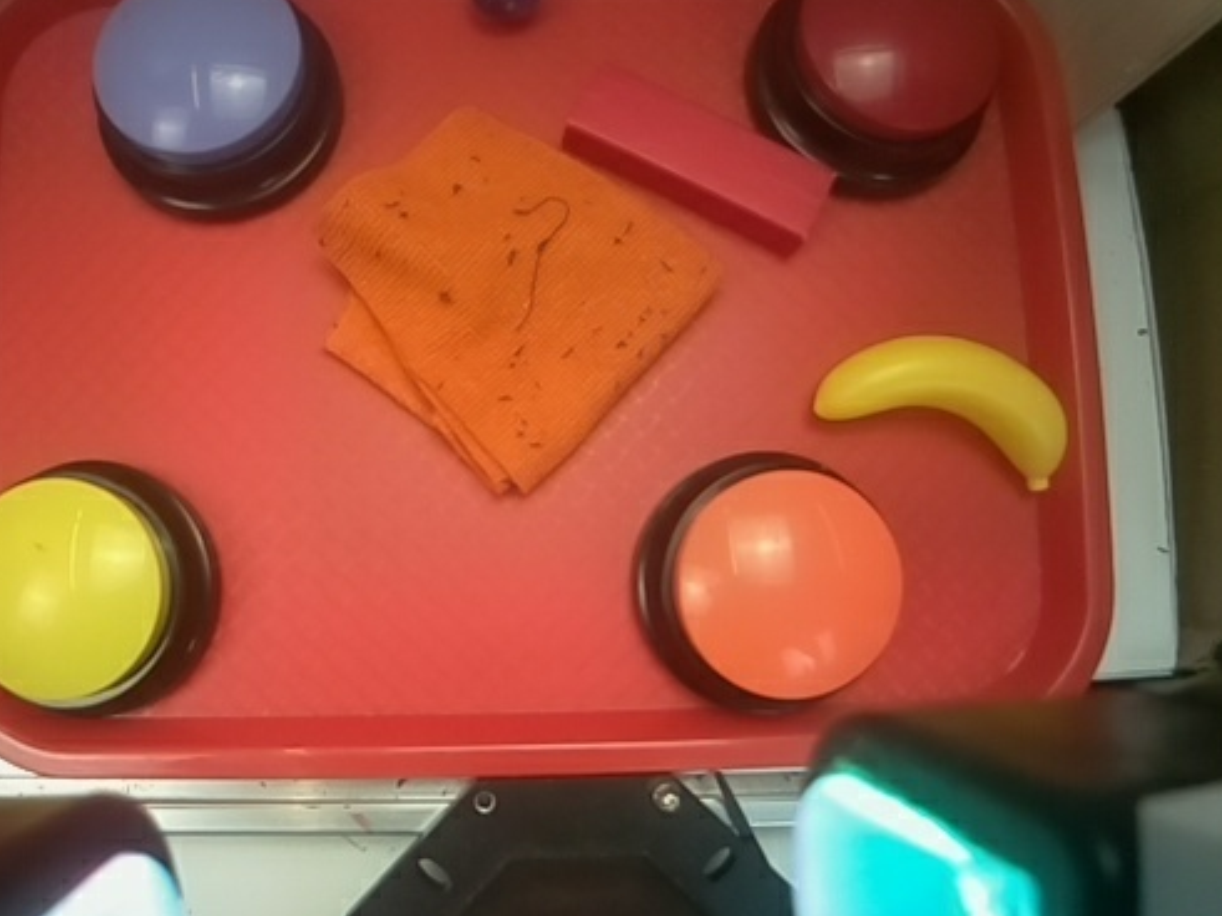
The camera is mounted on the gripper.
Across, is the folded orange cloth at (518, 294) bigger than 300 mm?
Nope
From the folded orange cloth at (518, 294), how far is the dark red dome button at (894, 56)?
0.150 m
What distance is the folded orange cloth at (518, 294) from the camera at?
0.277 m
